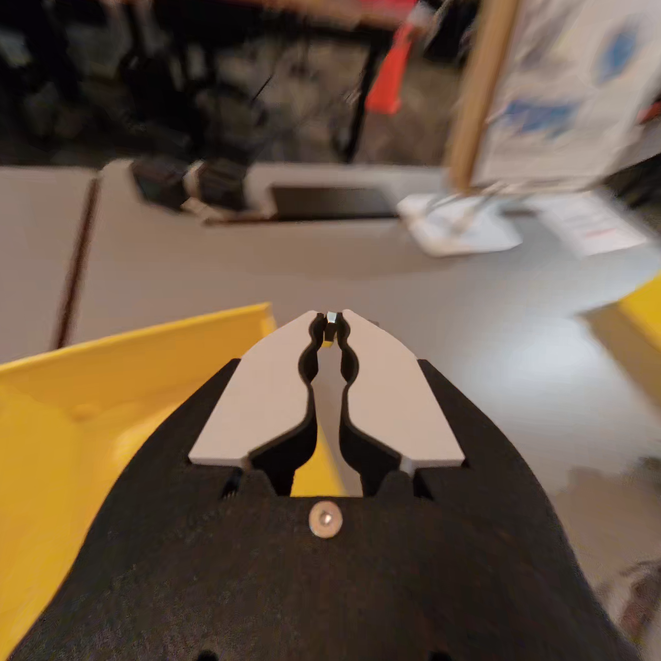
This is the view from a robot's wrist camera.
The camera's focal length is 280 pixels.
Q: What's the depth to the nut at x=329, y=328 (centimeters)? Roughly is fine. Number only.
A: 13
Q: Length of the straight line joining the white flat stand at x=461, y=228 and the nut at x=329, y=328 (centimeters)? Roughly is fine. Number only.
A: 55
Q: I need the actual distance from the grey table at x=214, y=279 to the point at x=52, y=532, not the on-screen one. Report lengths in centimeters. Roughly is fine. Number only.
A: 30
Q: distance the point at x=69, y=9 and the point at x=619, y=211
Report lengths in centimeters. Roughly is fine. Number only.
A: 196
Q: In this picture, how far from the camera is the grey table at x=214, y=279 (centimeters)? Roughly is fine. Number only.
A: 40
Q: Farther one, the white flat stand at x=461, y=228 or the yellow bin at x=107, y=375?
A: white flat stand
